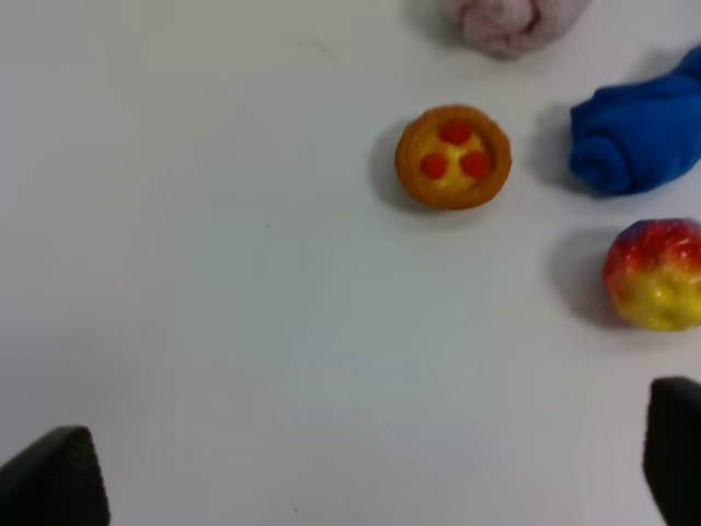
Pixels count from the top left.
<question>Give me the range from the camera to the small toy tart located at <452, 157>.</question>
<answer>About 417 millimetres from the camera.</answer>
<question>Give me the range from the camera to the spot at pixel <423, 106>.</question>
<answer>About 464 millimetres from the camera.</answer>
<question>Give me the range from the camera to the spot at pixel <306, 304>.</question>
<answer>About 423 millimetres from the camera.</answer>
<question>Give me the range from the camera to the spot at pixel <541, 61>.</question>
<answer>About 472 millimetres from the camera.</answer>
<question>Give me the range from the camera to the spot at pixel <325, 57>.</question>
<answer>About 480 millimetres from the camera.</answer>
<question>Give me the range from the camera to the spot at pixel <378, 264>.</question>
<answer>About 430 millimetres from the camera.</answer>
